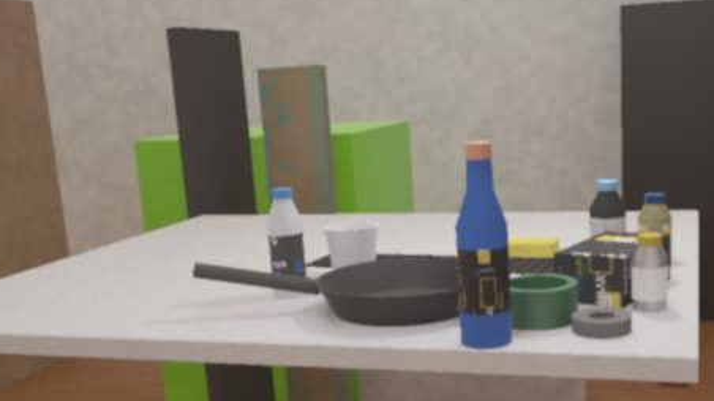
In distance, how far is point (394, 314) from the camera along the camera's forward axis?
1.10 metres

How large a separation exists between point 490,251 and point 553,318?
0.14 metres

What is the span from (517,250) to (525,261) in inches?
3.27

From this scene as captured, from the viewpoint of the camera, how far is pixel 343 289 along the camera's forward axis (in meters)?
1.26

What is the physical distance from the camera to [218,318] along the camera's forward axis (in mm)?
1229

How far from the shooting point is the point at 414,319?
1.11 metres

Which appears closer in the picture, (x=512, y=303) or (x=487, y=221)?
(x=487, y=221)

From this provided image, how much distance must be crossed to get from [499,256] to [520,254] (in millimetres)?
477

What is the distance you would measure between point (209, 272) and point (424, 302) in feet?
1.02

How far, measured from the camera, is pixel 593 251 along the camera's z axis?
1160 millimetres

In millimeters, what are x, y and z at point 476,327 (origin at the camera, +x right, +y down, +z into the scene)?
(135, 144, 996)

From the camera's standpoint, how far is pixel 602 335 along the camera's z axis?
3.276 feet

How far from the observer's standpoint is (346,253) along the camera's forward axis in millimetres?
1320

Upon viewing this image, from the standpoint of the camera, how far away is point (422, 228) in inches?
72.47

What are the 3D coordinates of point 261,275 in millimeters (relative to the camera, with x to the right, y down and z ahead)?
(-129, 102, 1221)

